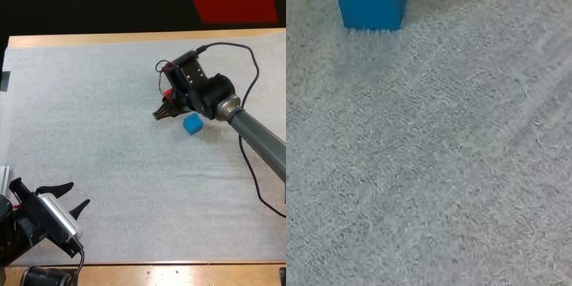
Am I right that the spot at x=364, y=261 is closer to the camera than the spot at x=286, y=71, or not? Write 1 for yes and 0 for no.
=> 1
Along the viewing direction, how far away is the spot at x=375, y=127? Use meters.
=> I'd say 0.493 metres.
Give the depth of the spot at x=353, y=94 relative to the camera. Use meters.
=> Around 0.511 metres.
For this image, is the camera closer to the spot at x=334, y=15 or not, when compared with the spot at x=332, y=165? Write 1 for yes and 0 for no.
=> 0
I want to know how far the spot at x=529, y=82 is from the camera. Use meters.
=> Its depth is about 0.501 metres.
